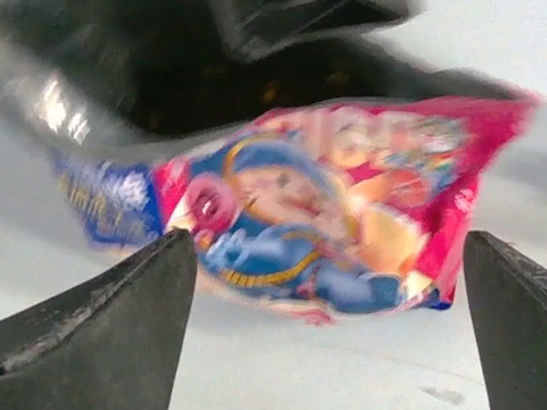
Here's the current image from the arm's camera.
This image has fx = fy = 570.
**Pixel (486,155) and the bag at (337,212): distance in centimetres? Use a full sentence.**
Between pixel (486,155) and the bag at (337,212), the distance is 8.2 cm.

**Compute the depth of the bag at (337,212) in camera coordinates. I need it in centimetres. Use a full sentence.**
The bag at (337,212) lies at roughly 29.4 cm from the camera.

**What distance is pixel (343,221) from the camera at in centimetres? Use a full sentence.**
The photo places pixel (343,221) at a depth of 29.6 cm.

